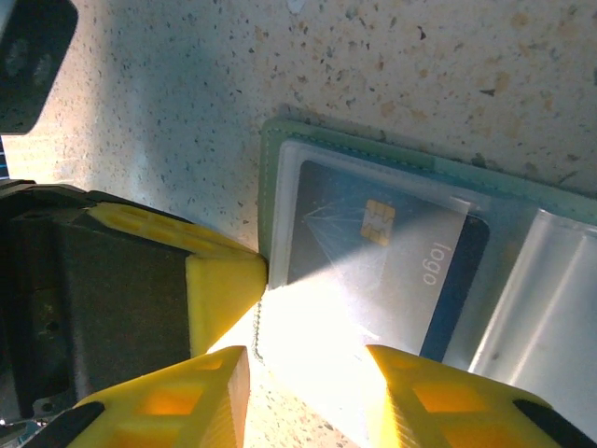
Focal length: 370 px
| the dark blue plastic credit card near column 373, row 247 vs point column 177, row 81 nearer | the dark blue plastic credit card near column 373, row 247 |
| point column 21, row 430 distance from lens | 10.8 cm |
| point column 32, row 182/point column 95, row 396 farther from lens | point column 32, row 182 |
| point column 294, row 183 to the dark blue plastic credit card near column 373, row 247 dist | 3.2 cm |
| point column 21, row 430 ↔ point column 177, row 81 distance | 13.8 cm |
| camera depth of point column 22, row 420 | 10.4 cm |
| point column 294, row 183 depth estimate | 11.3 cm |
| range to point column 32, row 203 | 11.5 cm |
